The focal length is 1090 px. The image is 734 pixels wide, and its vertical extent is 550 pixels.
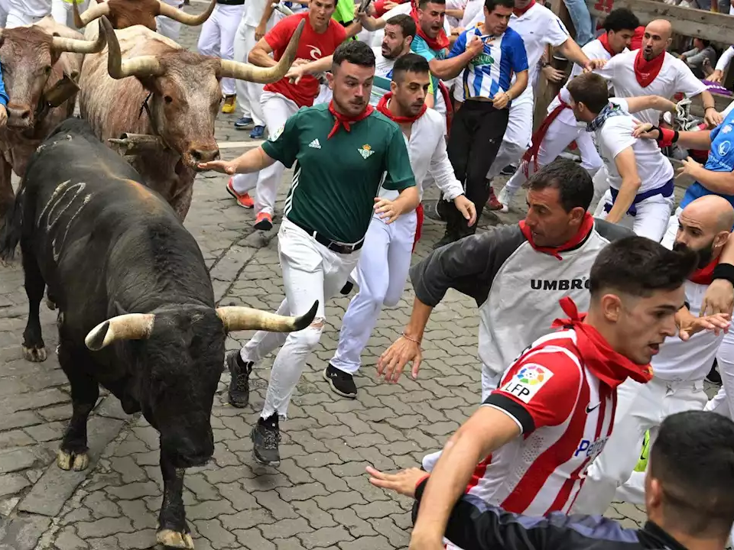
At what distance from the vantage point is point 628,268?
385 cm

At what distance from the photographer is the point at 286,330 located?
573 centimetres

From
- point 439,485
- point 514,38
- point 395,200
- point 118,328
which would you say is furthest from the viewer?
point 514,38

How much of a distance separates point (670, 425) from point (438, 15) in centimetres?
802

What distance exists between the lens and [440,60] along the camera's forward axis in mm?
10548

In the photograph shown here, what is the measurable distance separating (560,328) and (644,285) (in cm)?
36

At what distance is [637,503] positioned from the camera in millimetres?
5732

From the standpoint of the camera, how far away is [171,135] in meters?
8.23

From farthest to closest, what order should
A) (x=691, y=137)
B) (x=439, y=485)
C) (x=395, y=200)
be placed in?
(x=691, y=137), (x=395, y=200), (x=439, y=485)

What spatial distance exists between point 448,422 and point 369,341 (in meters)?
1.34

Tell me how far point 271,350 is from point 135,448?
1076 millimetres

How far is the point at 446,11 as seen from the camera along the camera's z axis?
13054 mm

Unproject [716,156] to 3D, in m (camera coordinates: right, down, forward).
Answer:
(2.61, -0.89, 8.09)

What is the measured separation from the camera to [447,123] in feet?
35.3

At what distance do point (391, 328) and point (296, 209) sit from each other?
2.31m

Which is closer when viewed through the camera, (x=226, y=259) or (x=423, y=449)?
(x=423, y=449)

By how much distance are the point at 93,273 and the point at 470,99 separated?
5.37 m

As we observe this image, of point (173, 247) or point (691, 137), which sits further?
point (691, 137)

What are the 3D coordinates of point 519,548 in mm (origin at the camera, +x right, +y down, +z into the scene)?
(437, 783, 3107)

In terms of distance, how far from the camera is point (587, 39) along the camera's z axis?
13926 millimetres

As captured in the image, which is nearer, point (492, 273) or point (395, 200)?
point (492, 273)

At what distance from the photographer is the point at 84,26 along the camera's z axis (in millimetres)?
10488

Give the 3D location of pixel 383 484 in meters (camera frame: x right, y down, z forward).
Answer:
(0.05, 0.67, 3.45)
